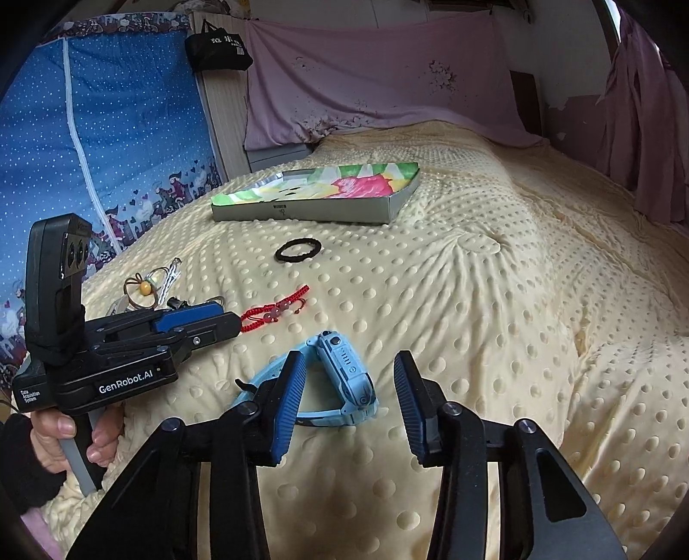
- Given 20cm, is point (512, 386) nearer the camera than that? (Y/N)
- Y.
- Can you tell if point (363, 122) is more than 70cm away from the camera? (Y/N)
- Y.
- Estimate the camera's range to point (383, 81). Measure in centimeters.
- The range from the camera to point (383, 81) is 126.8cm.
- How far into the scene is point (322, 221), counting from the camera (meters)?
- Point (322, 221) appears at a camera distance of 0.364m.
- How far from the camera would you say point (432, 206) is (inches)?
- From the viewpoint of this photo, point (432, 206) is 14.5in away.
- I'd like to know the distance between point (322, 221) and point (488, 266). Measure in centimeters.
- The 3D distance between point (322, 221) and point (488, 266) comes to 23.3cm.
